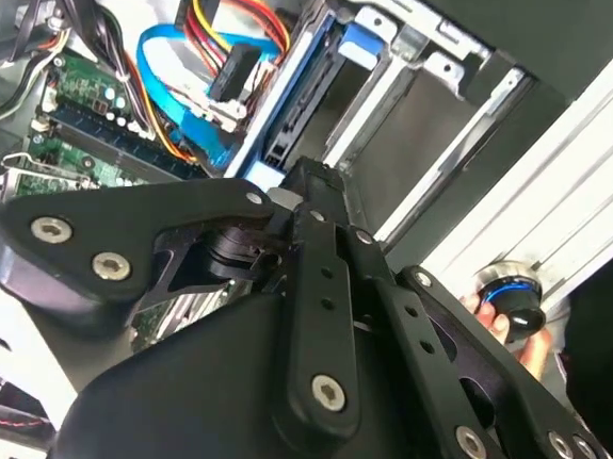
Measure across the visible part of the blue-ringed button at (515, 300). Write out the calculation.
Actual size ≈ 7.5 cm
Opposite edges: (491, 263), (536, 331)
Apparent size = √((536 − 491)² + (331 − 263)²) = 82 px
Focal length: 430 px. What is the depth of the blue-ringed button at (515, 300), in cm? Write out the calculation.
Distance = focal length × actual size / apparent size = 430 × 7.5 / 82 = 39.3 cm
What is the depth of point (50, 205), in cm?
7.5
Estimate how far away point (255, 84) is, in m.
0.284
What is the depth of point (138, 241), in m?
0.078
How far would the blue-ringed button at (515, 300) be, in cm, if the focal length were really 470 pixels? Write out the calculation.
Distance = focal length × actual size / apparent size = 470 × 7.5 / 82 = 43.0 cm
